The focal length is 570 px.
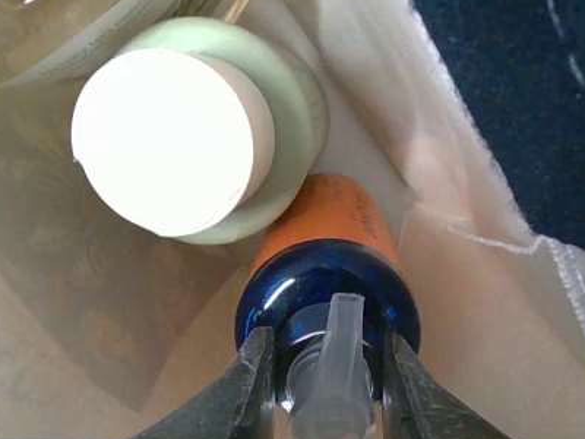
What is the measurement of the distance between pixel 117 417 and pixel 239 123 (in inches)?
3.91

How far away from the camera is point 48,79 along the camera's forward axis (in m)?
0.185

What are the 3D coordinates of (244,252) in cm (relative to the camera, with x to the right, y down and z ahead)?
(-2.4, 1.8, 30.3)

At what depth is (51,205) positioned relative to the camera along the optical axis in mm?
220

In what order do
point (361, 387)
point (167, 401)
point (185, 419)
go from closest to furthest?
point (185, 419)
point (361, 387)
point (167, 401)

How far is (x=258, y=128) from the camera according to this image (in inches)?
6.12

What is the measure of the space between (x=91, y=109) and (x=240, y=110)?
3.7 centimetres

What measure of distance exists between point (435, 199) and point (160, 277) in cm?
13.3

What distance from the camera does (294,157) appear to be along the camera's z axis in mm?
183

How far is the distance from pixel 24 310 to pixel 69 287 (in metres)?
0.027

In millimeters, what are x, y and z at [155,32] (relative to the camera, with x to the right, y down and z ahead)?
(-38, -52, 170)

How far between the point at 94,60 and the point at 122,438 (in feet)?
0.375

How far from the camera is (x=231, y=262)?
0.981 feet

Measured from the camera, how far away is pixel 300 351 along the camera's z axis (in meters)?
0.130

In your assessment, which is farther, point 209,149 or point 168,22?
point 168,22

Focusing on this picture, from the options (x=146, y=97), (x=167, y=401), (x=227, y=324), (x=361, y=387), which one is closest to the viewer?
(x=361, y=387)

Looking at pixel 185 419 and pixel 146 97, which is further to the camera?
pixel 146 97

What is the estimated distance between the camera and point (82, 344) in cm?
19.0

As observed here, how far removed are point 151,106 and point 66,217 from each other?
0.312 ft

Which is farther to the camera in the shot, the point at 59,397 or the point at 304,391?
the point at 59,397

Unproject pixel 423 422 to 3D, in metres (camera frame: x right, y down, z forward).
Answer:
(0.020, 0.032, 0.086)

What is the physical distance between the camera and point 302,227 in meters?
0.174

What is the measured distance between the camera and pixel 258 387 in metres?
0.103
